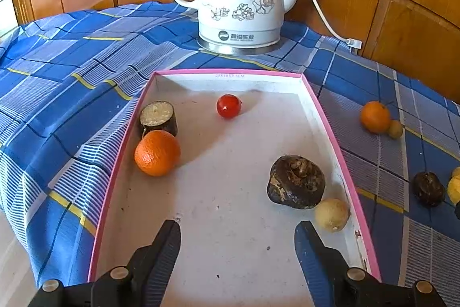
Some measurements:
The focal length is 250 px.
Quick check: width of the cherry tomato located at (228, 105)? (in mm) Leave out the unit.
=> 27
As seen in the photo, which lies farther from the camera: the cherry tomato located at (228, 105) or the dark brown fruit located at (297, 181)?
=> cherry tomato
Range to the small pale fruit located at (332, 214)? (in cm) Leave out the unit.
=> 17.0
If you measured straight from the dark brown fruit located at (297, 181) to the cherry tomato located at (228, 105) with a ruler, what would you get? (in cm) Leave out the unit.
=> 11.3
